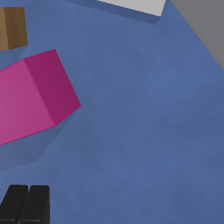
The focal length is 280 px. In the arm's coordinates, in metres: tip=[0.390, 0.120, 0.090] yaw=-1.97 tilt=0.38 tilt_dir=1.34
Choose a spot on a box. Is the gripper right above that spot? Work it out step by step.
Box: at (17, 101)
Where the gripper would land: (104, 118)
Offset right in the image ≈ -0.052 m
Offset up in the image ≈ 0.025 m
Image right, in the arm's axes = (cos(yaw), sin(yaw)) = (cos(-1.97), sin(-1.97)) = (-0.389, -0.921)
Image up, in the arm's axes = (-sin(yaw), cos(yaw)) = (0.921, -0.389)
Move = offset right × image right + offset up × image up = -0.052 × (-0.389, -0.921) + 0.025 × (0.921, -0.389) = (0.043, 0.038) m
Target = tip + move = (0.390, 0.120) + (0.043, 0.038) = (0.433, 0.158) m
Length of the move = √(0.043² + 0.038²) = 0.057 m
Lined up (within 0.02 m)? 0.057 ≥ 0.02, so no
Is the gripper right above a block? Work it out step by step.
Block: at (7, 27)
Where the gripper would land: (104, 118)
Offset right in the image ≈ -0.074 m
Offset up in the image ≈ 0.075 m
Image right, in the arm's axes = (cos(yaw), sin(yaw)) = (cos(-1.97), sin(-1.97)) = (-0.389, -0.921)
Image up, in the arm's axes = (-sin(yaw), cos(yaw)) = (0.921, -0.389)
Move = offset right × image right + offset up × image up = -0.074 × (-0.389, -0.921) + 0.075 × (0.921, -0.389) = (0.098, 0.039) m
Target = tip + move = (0.390, 0.120) + (0.098, 0.039) = (0.488, 0.159) m
Length of the move = √(0.098² + 0.039²) = 0.105 m
Lined up (within 0.02 m)? 0.105 ≥ 0.02, so no
